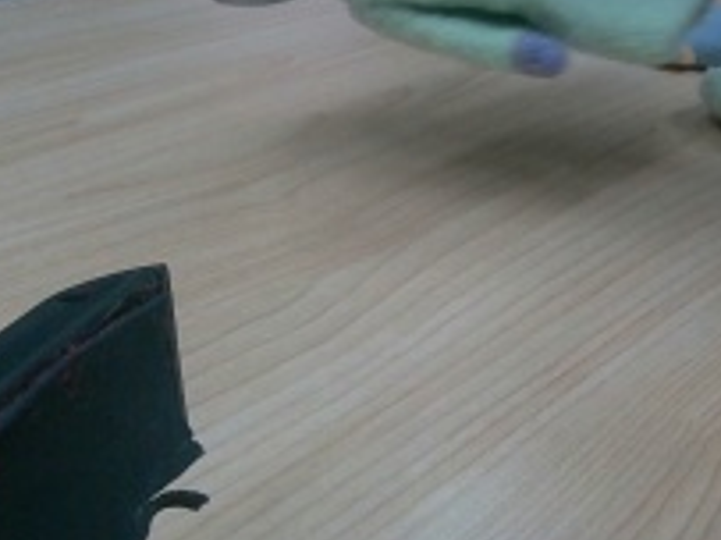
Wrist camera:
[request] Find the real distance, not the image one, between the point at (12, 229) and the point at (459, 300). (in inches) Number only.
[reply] 5.6
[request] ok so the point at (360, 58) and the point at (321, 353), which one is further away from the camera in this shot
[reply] point at (360, 58)
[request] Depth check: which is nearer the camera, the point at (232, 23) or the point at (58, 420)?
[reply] point at (58, 420)
